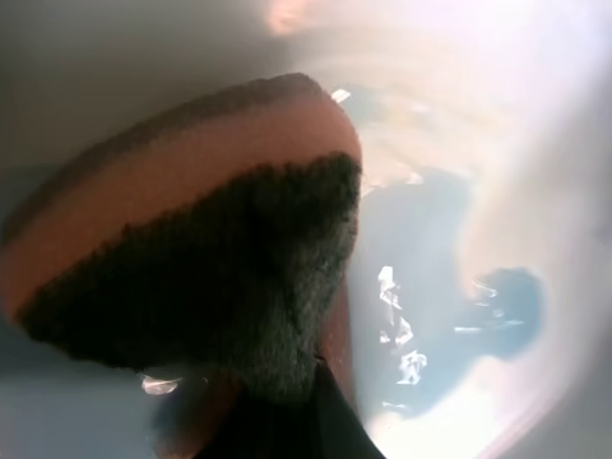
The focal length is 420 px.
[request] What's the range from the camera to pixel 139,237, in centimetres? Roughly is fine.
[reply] 7 cm
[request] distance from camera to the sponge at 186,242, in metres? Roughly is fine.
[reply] 0.07 m
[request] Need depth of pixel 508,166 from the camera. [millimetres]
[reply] 92 mm
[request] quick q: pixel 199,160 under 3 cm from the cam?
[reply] no
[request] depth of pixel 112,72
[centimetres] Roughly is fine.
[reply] 7 cm
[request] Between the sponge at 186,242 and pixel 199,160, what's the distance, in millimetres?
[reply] 14 mm
